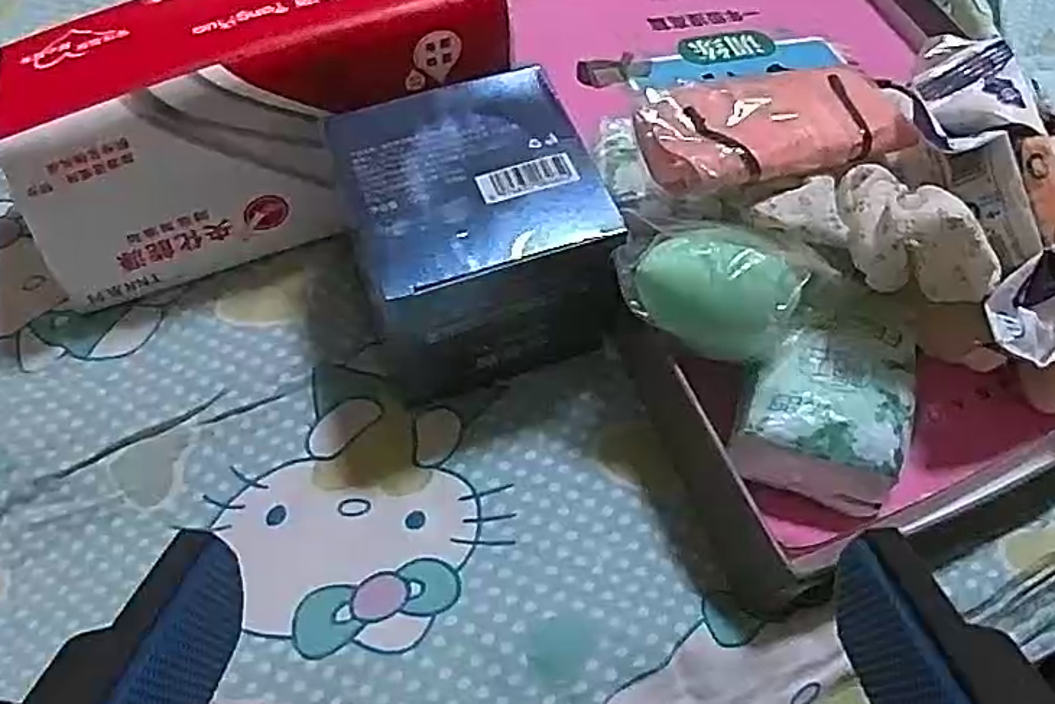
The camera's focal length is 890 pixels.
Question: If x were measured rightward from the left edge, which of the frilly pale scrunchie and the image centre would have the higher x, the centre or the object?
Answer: The object.

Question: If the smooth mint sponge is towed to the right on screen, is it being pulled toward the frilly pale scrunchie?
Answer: Yes.

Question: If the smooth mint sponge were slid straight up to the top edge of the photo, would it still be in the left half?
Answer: No.

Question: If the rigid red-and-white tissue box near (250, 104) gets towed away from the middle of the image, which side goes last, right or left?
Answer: Right.

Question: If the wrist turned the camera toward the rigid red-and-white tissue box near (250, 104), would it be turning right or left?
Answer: Left.

